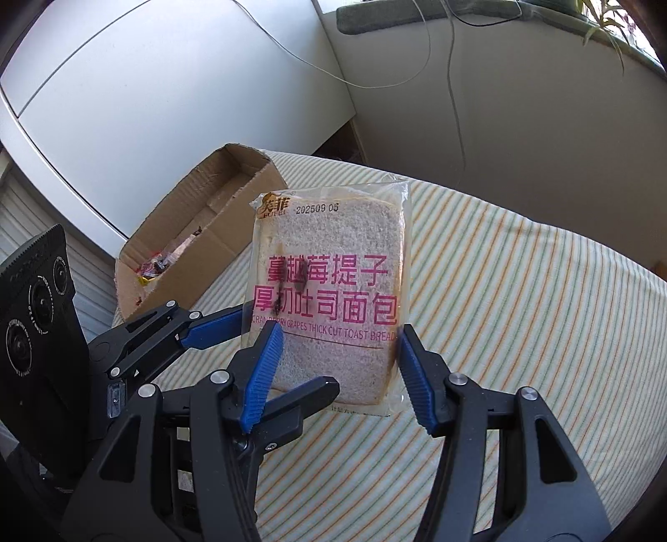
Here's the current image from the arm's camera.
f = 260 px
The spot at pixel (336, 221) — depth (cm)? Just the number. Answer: 11.6
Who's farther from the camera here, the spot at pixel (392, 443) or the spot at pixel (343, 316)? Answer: spot at pixel (392, 443)
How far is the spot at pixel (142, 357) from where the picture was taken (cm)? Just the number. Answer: 9.7
